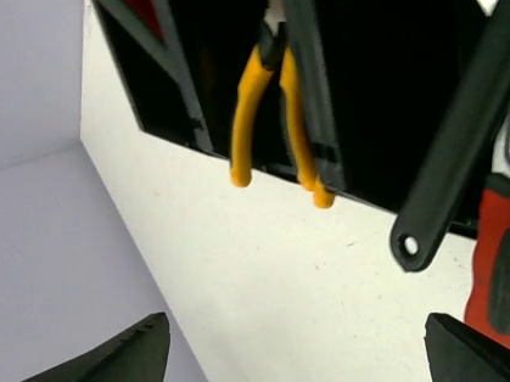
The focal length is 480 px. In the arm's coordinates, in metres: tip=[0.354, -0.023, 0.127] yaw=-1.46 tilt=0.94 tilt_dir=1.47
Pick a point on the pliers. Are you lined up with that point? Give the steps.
Pliers: at (273, 54)
Spot straight below the gripper: (478, 220)
Offset right in the image ≈ -0.131 m
Offset up in the image ≈ 0.036 m
Image right, in the arm's axes = (cos(yaw), sin(yaw)) = (cos(-1.46), sin(-1.46)) = (0.111, -0.994)
Image up, in the arm's axes = (-sin(yaw), cos(yaw)) = (0.994, 0.111)
Move = offset right · image right + offset up · image up = -0.131 · (0.111, -0.994) + 0.036 · (0.994, 0.111) = (0.021, 0.134) m
Goal = tip + move = (0.354, -0.023) + (0.021, 0.134) = (0.375, 0.111) m
Length of the move = √(0.021² + 0.134²) = 0.136 m
Lined up (within 0.02 m)? 0.136 ≥ 0.02, so no
